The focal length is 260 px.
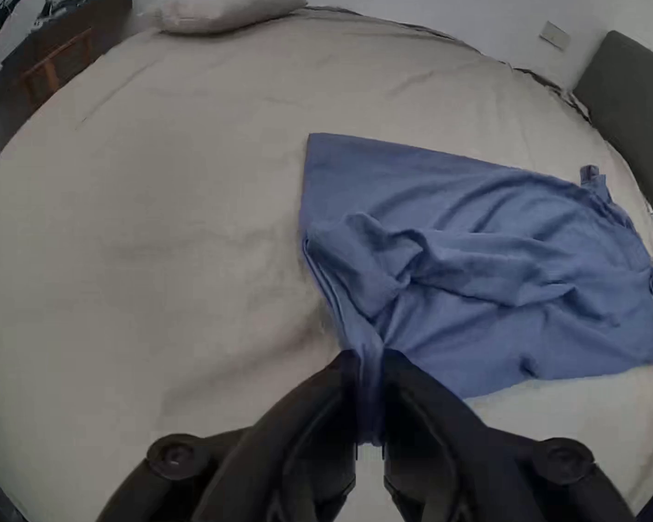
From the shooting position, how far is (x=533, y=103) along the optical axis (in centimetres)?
49.2

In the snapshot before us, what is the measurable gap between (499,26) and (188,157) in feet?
4.115

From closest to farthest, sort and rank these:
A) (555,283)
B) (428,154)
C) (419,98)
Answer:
(555,283)
(428,154)
(419,98)

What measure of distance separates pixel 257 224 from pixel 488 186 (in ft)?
0.826

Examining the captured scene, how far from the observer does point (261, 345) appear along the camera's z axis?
0.172m

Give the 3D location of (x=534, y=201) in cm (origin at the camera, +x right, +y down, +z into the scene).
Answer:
(26.4, -7.4, 25.6)

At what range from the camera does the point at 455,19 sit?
653mm

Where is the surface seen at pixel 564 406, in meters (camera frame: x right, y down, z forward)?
(0.216, 0.148, 0.152)

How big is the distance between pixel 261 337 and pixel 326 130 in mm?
242

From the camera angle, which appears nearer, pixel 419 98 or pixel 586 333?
pixel 586 333

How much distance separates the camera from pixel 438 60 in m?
0.508

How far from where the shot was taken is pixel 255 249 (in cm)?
20.6

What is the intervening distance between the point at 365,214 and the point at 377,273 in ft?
0.176

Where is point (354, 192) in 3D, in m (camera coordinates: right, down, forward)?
(0.025, -0.063, 0.234)

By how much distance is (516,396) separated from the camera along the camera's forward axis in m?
0.160

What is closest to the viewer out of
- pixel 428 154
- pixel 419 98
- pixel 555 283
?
pixel 555 283

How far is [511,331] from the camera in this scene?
17.5cm

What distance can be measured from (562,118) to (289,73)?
2.725ft

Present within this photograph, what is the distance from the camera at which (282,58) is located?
40.2 cm

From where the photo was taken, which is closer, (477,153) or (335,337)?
(335,337)

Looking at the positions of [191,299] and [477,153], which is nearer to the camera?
[191,299]

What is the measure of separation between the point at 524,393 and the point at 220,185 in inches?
13.09

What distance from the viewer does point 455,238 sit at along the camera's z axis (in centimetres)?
20.3
